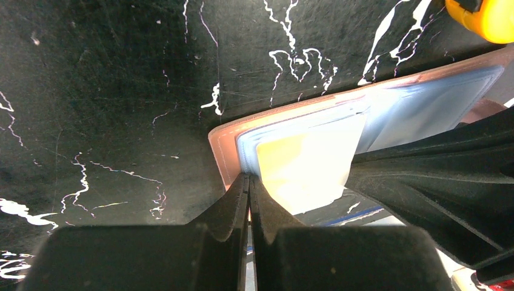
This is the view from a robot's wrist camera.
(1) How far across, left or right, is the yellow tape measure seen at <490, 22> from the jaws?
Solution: Right: 3.1 inches.
